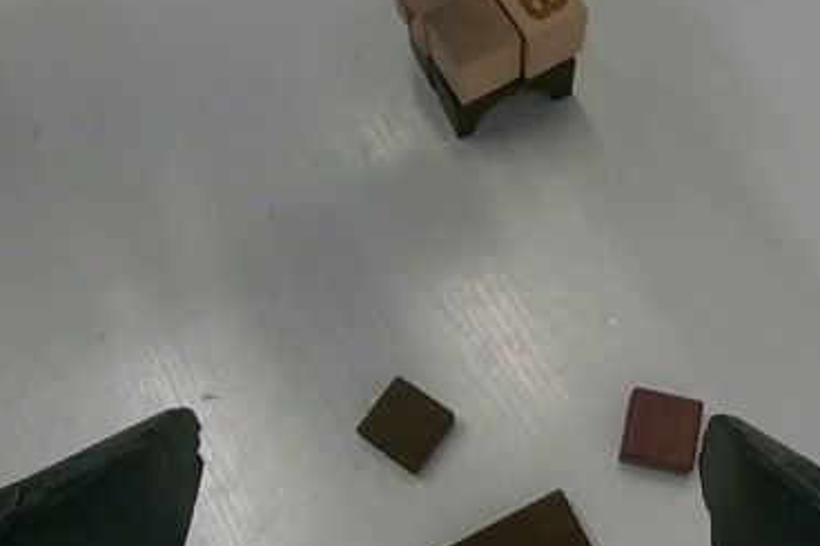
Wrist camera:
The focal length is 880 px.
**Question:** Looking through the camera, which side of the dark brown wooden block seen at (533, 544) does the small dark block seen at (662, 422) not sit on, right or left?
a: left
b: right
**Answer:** a: left

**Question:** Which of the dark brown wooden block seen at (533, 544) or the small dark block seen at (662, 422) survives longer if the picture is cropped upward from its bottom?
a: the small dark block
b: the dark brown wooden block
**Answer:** a: the small dark block

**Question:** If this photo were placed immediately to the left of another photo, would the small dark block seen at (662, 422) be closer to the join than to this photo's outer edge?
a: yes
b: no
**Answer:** a: yes

